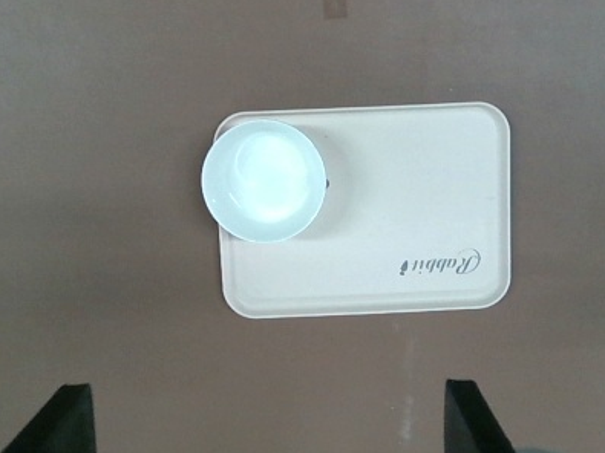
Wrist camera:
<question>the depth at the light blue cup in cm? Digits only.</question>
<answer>60.1</answer>
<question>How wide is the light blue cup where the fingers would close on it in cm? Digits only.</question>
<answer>11.9</answer>
